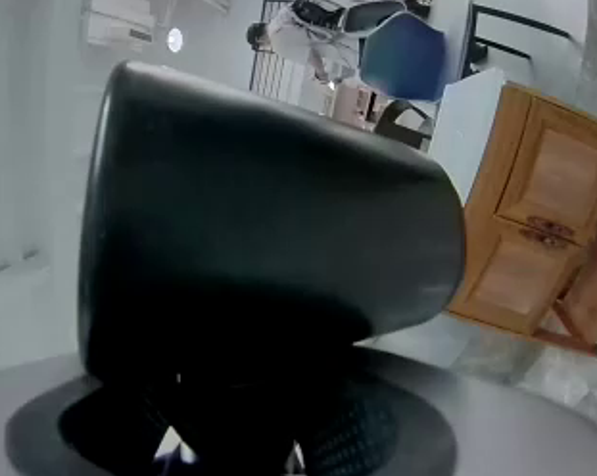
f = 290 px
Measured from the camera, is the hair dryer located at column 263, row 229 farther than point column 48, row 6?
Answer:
No
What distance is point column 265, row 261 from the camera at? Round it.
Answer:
7 centimeters
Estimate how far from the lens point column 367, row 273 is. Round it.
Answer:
9 centimeters
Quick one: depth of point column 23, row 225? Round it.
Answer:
141 centimeters
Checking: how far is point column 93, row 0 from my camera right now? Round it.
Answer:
282 centimeters
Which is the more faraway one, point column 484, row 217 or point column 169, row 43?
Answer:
Point column 169, row 43
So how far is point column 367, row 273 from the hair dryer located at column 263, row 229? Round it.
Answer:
4 centimeters
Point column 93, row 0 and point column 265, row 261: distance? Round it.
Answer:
548 centimeters
